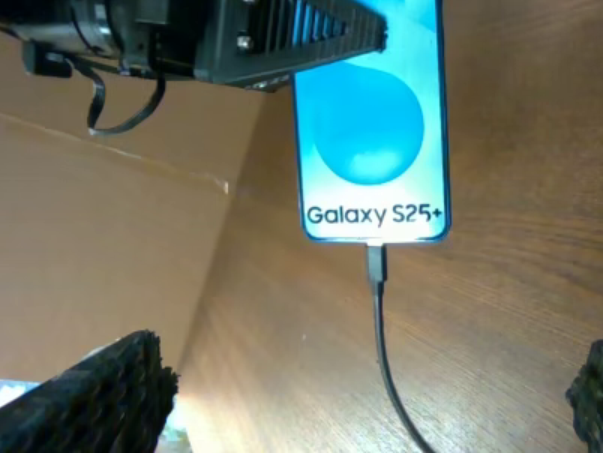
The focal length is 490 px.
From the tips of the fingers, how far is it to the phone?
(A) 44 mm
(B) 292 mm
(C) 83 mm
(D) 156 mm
D
